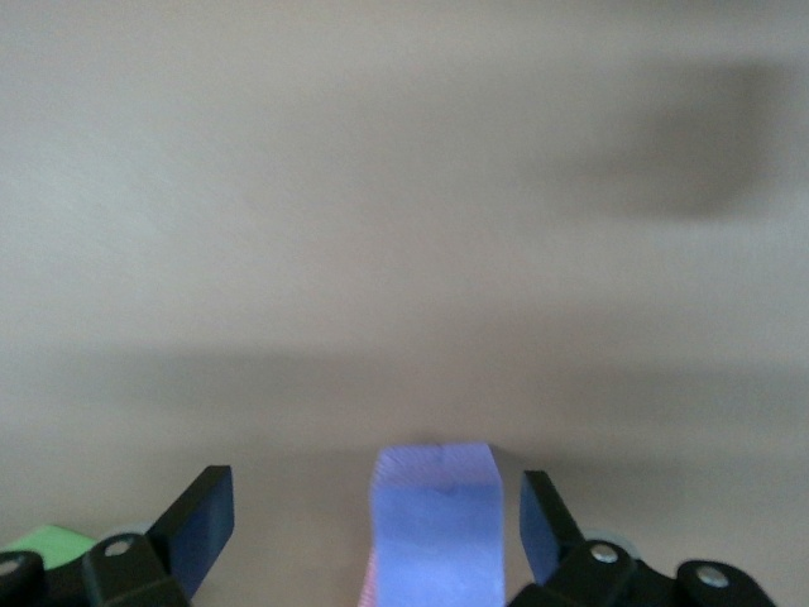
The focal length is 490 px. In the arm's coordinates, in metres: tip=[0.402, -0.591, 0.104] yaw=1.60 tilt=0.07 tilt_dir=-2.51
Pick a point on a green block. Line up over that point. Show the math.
Green block: pixel (57, 544)
Where the gripper would land: (398, 414)
Error right in the picture: about -0.196 m
Error up in the picture: about -0.072 m
Picture right, in the arm's axes = (cos(yaw), sin(yaw)) = (cos(1.60), sin(1.60)) = (-0.029, 1.000)
Picture up, in the arm's axes = (-sin(yaw), cos(yaw)) = (-1.000, -0.029)
Move = error right * picture right + error up * picture up = -0.196 * (-0.029, 1.000) + (-0.072) * (-1.000, -0.029) = (0.078, -0.194) m
Target = tip + move = (0.402, -0.591) + (0.078, -0.194) = (0.480, -0.785) m
Length of the move = sqrt(0.078^2 + (-0.194)^2) = 0.209 m
Lined up to begin with (within 0.02 m)? 0.209 >= 0.02, so no
